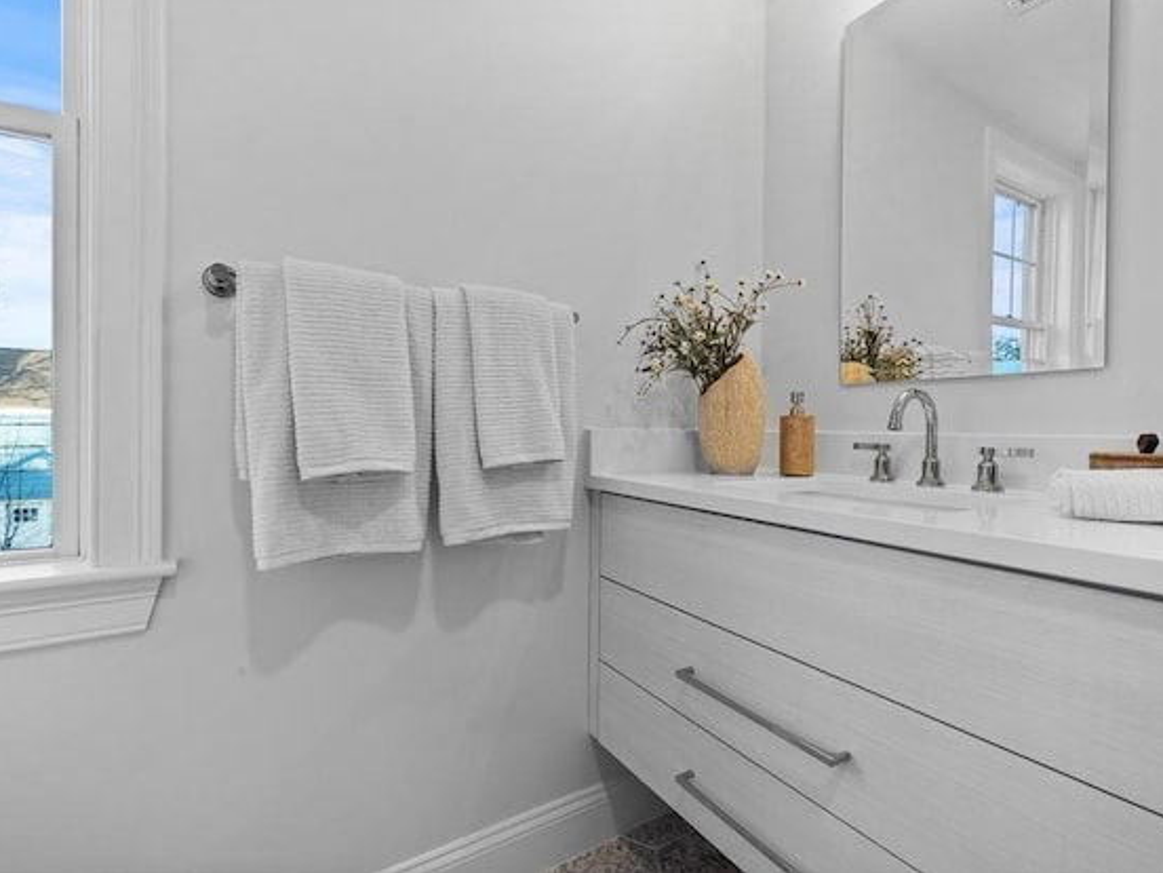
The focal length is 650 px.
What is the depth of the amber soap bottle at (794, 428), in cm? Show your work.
Endpoints: (797, 390), (797, 477)
Actual size ≈ 19.9 cm
Size in pixels = 477 − 390 = 87 px
Depth = focal length × actual size / size in pixels = 650 × 19.9 / 87 = 148.7 cm
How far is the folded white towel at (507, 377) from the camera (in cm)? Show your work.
Endpoints: (506, 290), (523, 465)
Actual size ≈ 32.9 cm
Size in pixels = √((523 − 506)² + (465 − 290)²) = 176 px
Depth = focal length × actual size / size in pixels = 650 × 32.9 / 176 = 121.5 cm
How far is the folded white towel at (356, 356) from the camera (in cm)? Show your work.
Endpoints: (342, 266), (355, 476)
Actual size ≈ 33.7 cm
Size in pixels = √((355 − 342)² + (476 − 266)²) = 210 px
Depth = focal length × actual size / size in pixels = 650 × 33.7 / 210 = 104.3 cm
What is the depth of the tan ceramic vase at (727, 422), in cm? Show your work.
Endpoints: (743, 354), (743, 475)
Actual size ≈ 27.3 cm
Size in pixels = 475 − 354 = 121 px
Depth = focal length × actual size / size in pixels = 650 × 27.3 / 121 = 146.7 cm
